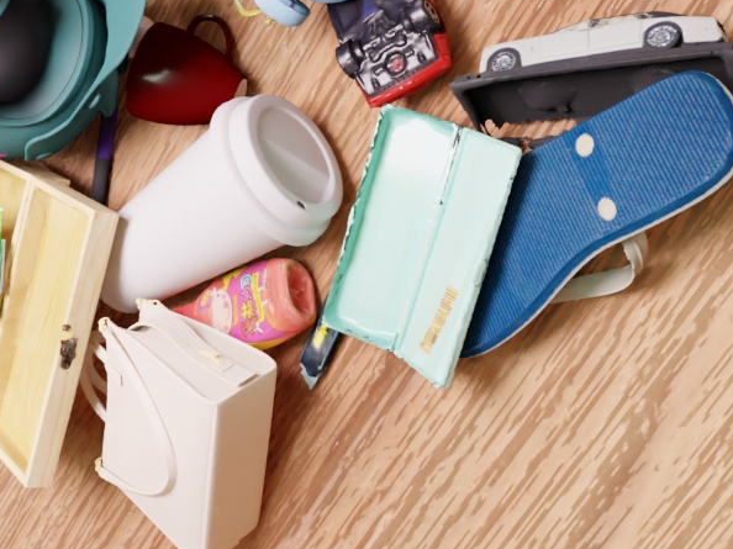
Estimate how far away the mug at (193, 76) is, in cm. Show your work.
Opposite edges: (126, 77), (246, 77)
Actual size parallel to the image plane: about 10.5 cm
Apparent size = 246 - 126 = 120 px
Focal length: about 1130 px
Distance from the camera = focal length * actual size / apparent size = 1130 * 10.5 / 120 = 98.9 cm
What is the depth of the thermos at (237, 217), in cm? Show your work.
Opposite edges: (104, 278), (342, 186)
Actual size parallel to the image plane: about 21.5 cm
Apparent size = sqrt((342 - 104)^2 + (278 - 186)^2) = 255 px
Distance from the camera = focal length * actual size / apparent size = 1130 * 21.5 / 255 = 95.3 cm
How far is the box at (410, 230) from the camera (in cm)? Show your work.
Opposite edges: (454, 124), (385, 349)
Actual size parallel to the image plane: about 17.9 cm
Apparent size = sqrt((454 - 385)^2 + (349 - 124)^2) = 235 px
Distance from the camera = focal length * actual size / apparent size = 1130 * 17.9 / 235 = 86.1 cm
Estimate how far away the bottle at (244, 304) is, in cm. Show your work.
Opposite edges: (193, 319), (303, 265)
Actual size parallel to the image plane: about 10.5 cm
Apparent size = sqrt((303 - 193)^2 + (319 - 265)^2) = 123 px
Distance from the camera = focal length * actual size / apparent size = 1130 * 10.5 / 123 = 96.5 cm
